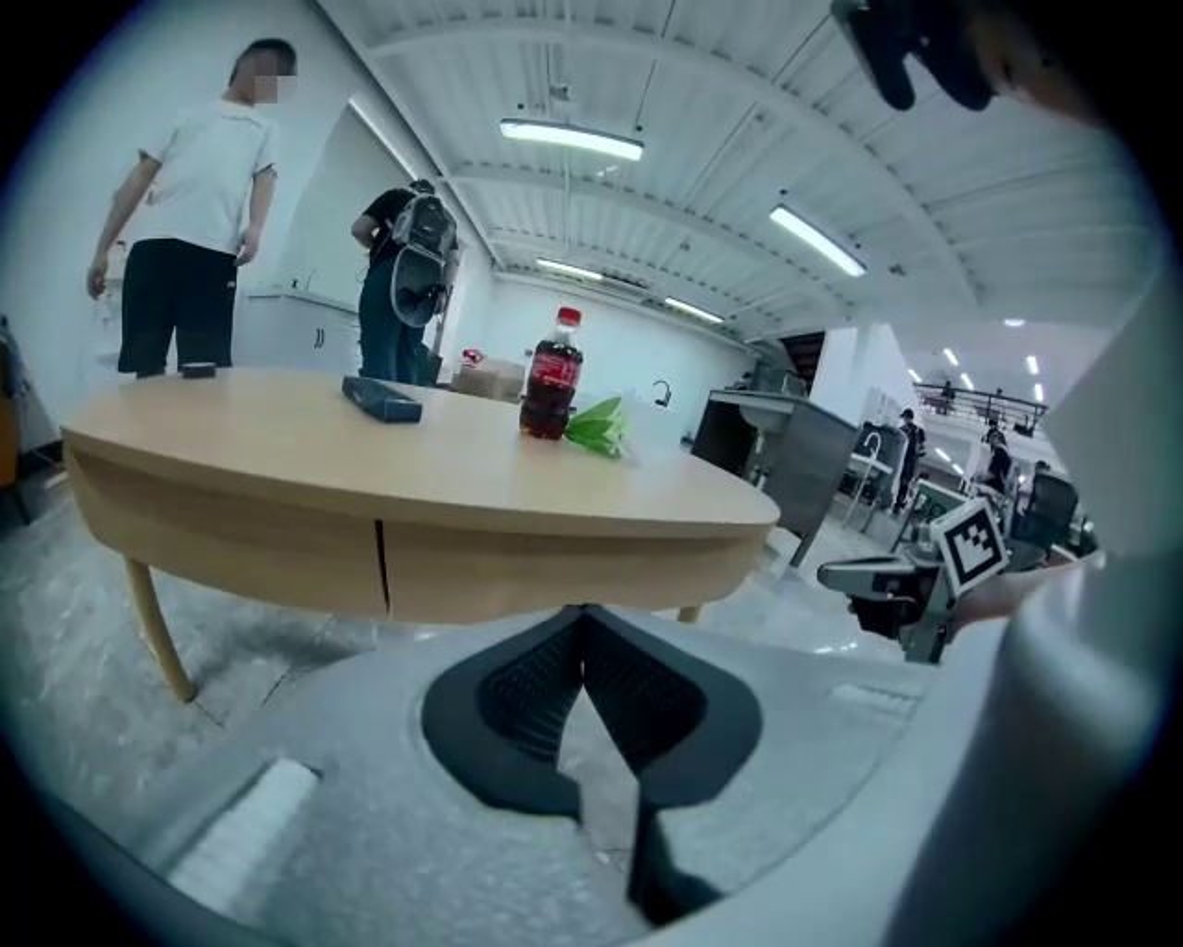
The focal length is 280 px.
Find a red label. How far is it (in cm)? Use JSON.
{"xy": [551, 370], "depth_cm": 31.1}
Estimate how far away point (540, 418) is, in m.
0.330
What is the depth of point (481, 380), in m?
3.322
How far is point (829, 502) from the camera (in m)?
1.107
